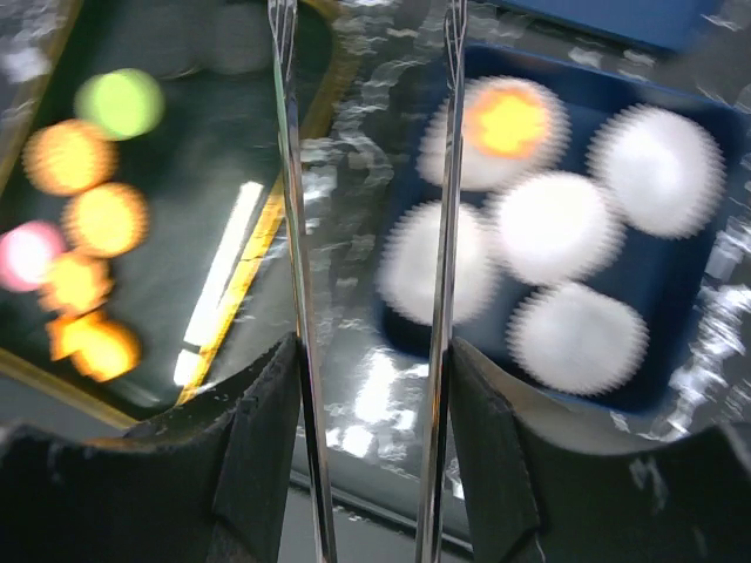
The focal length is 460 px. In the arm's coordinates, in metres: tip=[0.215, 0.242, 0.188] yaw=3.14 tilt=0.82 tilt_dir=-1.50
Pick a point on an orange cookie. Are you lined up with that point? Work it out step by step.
Orange cookie: at (507, 121)
Where the gripper would land, going straight down: (395, 303)
Gap right in the picture ≈ 0.072 m
Gap up in the picture ≈ 0.115 m
Picture right, in the arm's axes = (cos(yaw), sin(yaw)) = (cos(3.14), sin(3.14)) = (-1.000, 0.002)
Picture up, in the arm's axes = (-sin(yaw), cos(yaw)) = (-0.002, -1.000)
Move = gap right × picture right + gap up × picture up = 0.072 × (-1.000, 0.002) + 0.115 × (-0.002, -1.000) = (-0.072, -0.115) m
Target = tip + move = (0.215, 0.242) + (-0.072, -0.115) = (0.143, 0.127) m
Distance to move = √((-0.072)² + (-0.115)²) = 0.136 m
Lined up (within 0.02 m)? 0.136 ≥ 0.02, so no
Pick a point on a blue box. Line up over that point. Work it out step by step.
Blue box: at (677, 279)
Where the gripper would land, going straight down: (395, 303)
Gap right in the picture ≈ 0.181 m
Gap up in the picture ≈ 0.013 m
Picture right, in the arm's axes = (cos(yaw), sin(yaw)) = (cos(3.14), sin(3.14)) = (-1.000, 0.002)
Picture up, in the arm's axes = (-sin(yaw), cos(yaw)) = (-0.002, -1.000)
Move = gap right × picture right + gap up × picture up = 0.181 × (-1.000, 0.002) + 0.013 × (-0.002, -1.000) = (-0.181, -0.013) m
Target = tip + move = (0.215, 0.242) + (-0.181, -0.013) = (0.034, 0.229) m
Distance to move = √((-0.181)² + (-0.013)²) = 0.181 m
Lined up before the move (within 0.02 m)? 0.181 ≥ 0.02, so no
